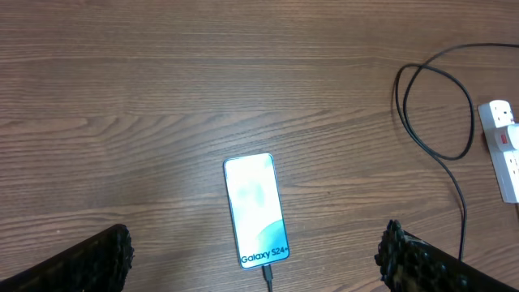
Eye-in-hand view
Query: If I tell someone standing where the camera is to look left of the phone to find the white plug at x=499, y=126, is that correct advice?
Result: no
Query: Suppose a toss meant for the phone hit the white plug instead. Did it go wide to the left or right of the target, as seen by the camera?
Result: right
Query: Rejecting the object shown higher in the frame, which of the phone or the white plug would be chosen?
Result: the phone
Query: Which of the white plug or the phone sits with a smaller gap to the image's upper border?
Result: the white plug
